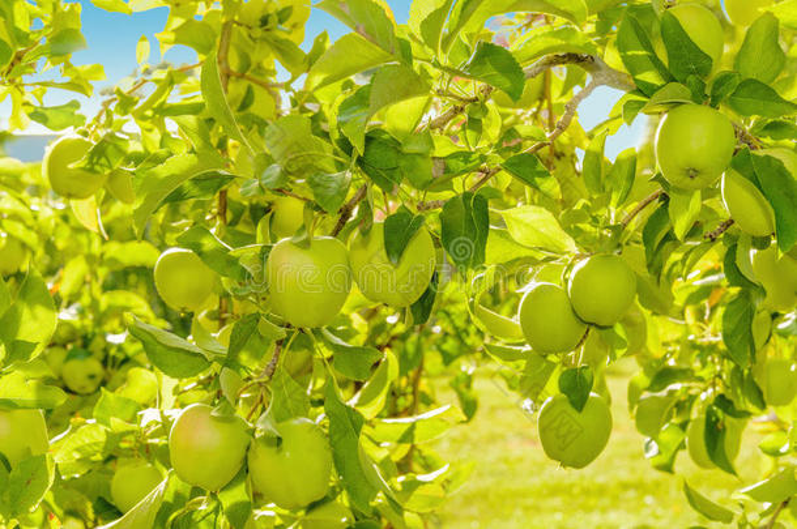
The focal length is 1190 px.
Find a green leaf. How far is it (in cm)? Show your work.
Location: (348, 448)
Endpoints: (331, 383), (366, 512)
Apparent size = √((366 - 331)² + (512 - 383)²) = 134 px
Physical size ≈ 11.5 cm
Depth = focal length × physical size / apparent size = 1190 × 11.5 / 134 = 102.1 cm
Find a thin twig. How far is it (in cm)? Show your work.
Location: (349, 209)
Endpoints: (332, 235), (365, 184)
Apparent size = √((365 - 332)² + (235 - 184)²) = 61 px
Physical size ≈ 5.2 cm
Depth = focal length × physical size / apparent size = 1190 × 5.2 / 61 = 101.4 cm
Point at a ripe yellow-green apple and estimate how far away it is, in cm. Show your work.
Location: (292, 465)
Endpoints: (271, 502), (314, 423)
Apparent size = √((314 - 271)² + (502 - 423)²) = 90 px
Physical size ≈ 7.4 cm
Depth = focal length × physical size / apparent size = 1190 × 7.4 / 90 = 97.8 cm
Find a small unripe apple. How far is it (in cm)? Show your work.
Location: (309, 281)
Endpoints: (294, 325), (323, 237)
Apparent size = √((323 - 294)² + (325 - 237)²) = 93 px
Physical size ≈ 7.5 cm
Depth = focal length × physical size / apparent size = 1190 × 7.5 / 93 = 96.0 cm
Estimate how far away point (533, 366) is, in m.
1.23
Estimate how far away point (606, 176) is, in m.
1.18
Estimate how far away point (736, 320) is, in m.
1.30
